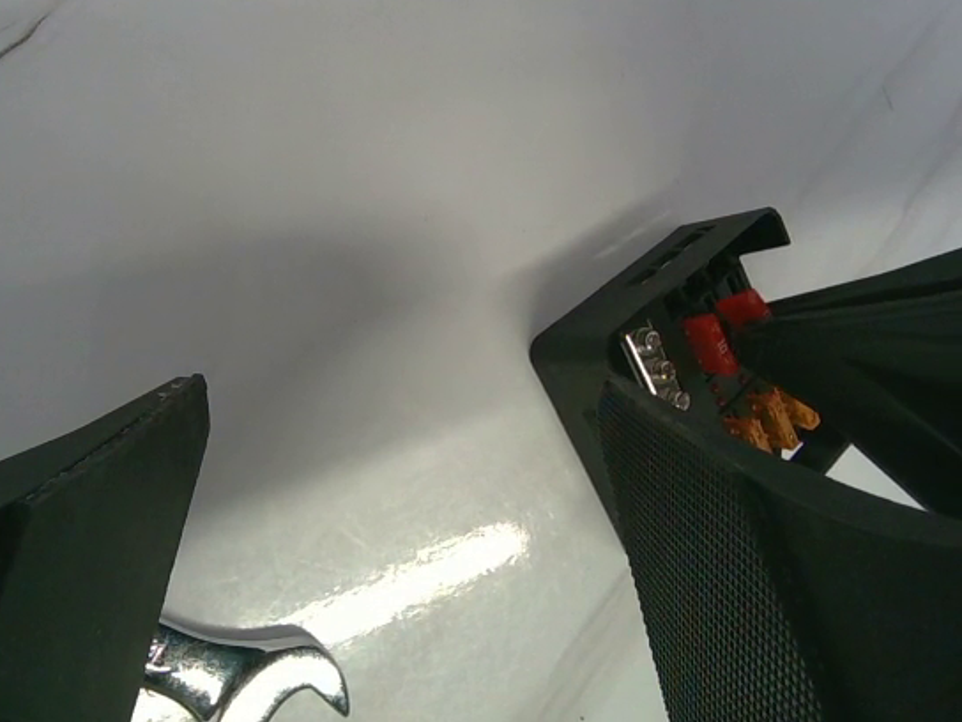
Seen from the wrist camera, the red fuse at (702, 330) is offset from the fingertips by 9 cm right.
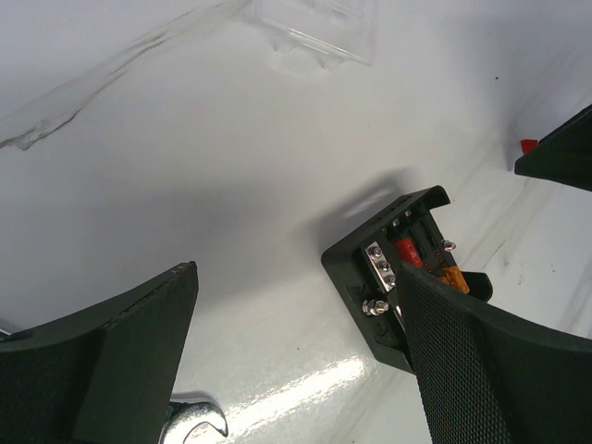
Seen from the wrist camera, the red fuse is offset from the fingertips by 7 cm right.
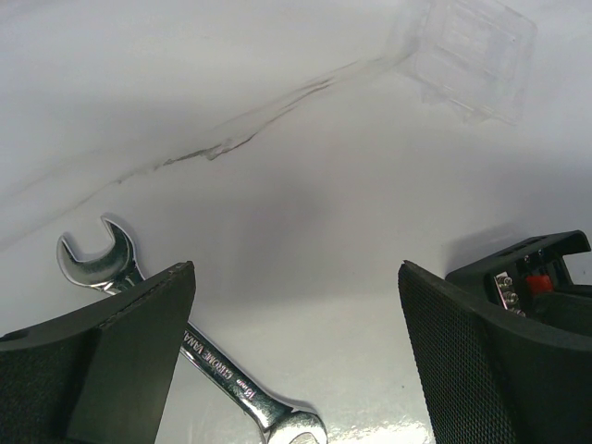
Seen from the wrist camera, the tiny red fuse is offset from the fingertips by 15 cm right.
